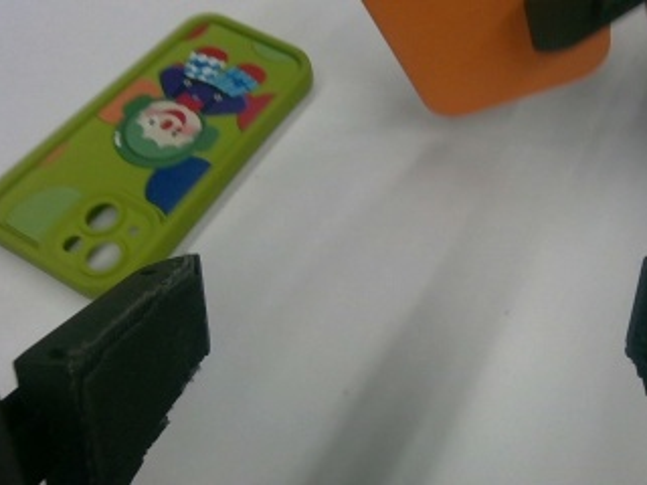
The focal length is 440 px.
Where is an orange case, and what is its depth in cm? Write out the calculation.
Location: (474, 65)
Opposite edges: (397, 57), (605, 57)
Apparent size = 605 − 397 = 208 px
Real size ≈ 8.1 cm
Distance = focal length × real size / apparent size = 440 × 8.1 / 208 = 17.1 cm
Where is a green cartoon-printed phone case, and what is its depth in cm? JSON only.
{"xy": [96, 205], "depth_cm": 17.8}
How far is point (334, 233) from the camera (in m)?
0.194
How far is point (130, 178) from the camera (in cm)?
18.5
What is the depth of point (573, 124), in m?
0.235
